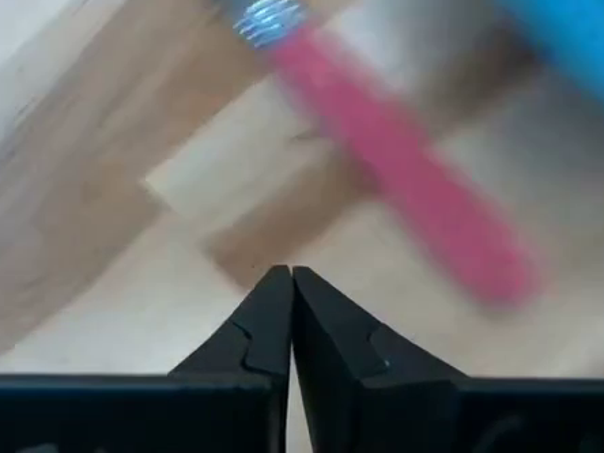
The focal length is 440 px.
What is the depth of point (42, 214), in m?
0.111
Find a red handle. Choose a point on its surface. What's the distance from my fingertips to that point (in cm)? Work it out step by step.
Where the fingertips would meet: at (298, 289), depth ≈ 11.0 cm
Red handle: at (464, 234), depth ≈ 11.9 cm
Ahead = object depth − fingertip depth = 11.9 − 11.0 = 0.9 cm
Right of the fingertips ≈ 4.6 cm
Down from the fingertips ≈ -1.3 cm
Distance = √(ahead² + right² + down²) = √(0.9² + 4.6² + (-1.3)²) = 4.9 cm
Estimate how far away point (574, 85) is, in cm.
11.1
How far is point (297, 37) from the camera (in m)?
0.105
